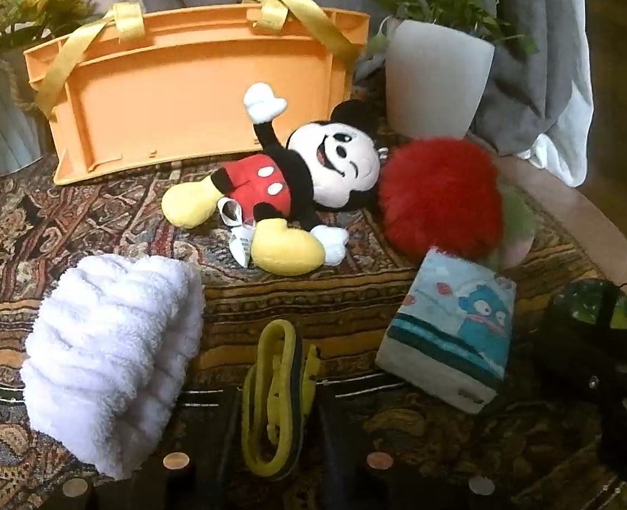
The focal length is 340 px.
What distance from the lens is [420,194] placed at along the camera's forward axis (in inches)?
6.57

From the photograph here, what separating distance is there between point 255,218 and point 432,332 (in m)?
0.107

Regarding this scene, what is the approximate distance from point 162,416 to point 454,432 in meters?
0.116

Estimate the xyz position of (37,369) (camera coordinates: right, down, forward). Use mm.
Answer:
(-95, 36, 83)

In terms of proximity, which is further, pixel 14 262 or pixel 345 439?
pixel 14 262

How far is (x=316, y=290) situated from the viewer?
175 millimetres

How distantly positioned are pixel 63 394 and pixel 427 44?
431 millimetres

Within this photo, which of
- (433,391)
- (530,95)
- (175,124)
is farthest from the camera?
(530,95)

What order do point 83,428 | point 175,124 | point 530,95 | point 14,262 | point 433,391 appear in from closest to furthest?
point 83,428
point 433,391
point 14,262
point 175,124
point 530,95

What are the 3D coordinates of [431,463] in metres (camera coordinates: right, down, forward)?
(0.048, 0.078, 0.108)

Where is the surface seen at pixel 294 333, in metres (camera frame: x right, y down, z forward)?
(-0.006, 0.026, 0.109)

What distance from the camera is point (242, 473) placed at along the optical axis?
9.9cm

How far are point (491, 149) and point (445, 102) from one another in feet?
0.419

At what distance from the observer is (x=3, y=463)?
0.077 meters

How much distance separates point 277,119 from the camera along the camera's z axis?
29.2cm

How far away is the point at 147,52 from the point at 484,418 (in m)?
0.321

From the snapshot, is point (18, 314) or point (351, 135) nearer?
point (18, 314)

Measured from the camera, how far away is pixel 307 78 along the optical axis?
272mm

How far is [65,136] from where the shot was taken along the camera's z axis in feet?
0.739

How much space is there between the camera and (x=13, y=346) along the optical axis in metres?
0.123

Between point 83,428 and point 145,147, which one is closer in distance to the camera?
point 83,428

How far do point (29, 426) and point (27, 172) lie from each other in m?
0.348

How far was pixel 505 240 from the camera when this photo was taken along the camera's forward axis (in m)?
0.172
